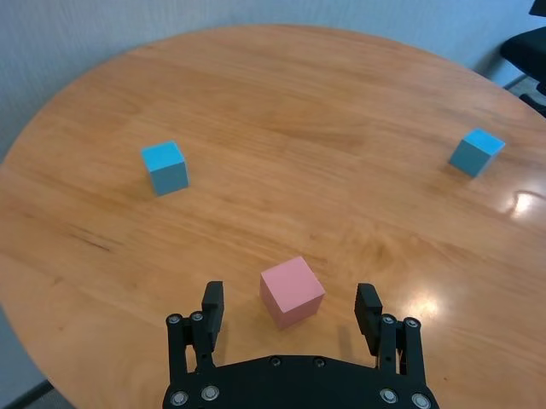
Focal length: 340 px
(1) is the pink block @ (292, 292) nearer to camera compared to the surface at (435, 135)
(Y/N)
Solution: Y
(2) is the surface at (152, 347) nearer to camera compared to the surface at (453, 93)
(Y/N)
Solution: Y
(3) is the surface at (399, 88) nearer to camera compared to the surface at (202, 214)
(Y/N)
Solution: N
